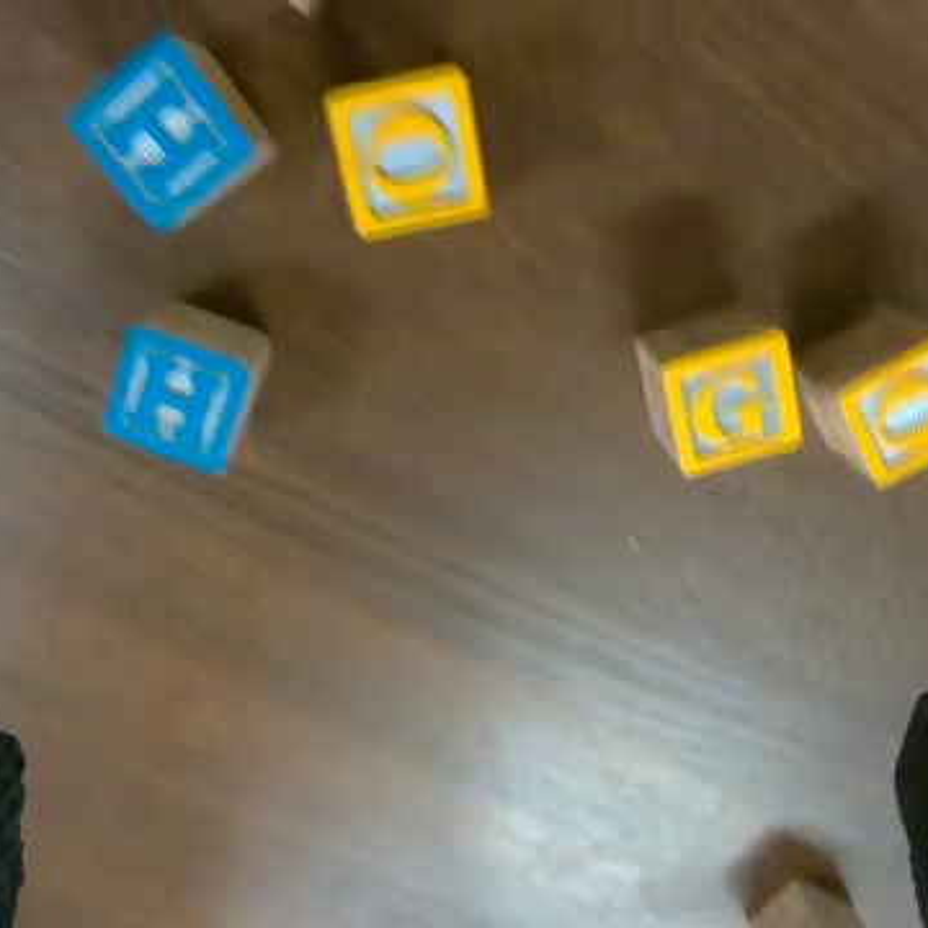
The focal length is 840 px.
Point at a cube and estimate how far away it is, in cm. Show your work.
Location: (194, 359)
Endpoints: (161, 454), (211, 313)
Size in pixels = √((211 − 161)² + (454 − 313)²) = 150 px
Real size ≈ 3.9 cm
Distance from the camera = focal length × real size ÷ size in pixels = 840 × 3.9 ÷ 150 = 21.8 cm
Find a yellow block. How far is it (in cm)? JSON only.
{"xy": [911, 408], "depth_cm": 20.5}
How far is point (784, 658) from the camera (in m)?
0.271
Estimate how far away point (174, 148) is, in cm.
18.0
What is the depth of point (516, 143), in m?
0.209
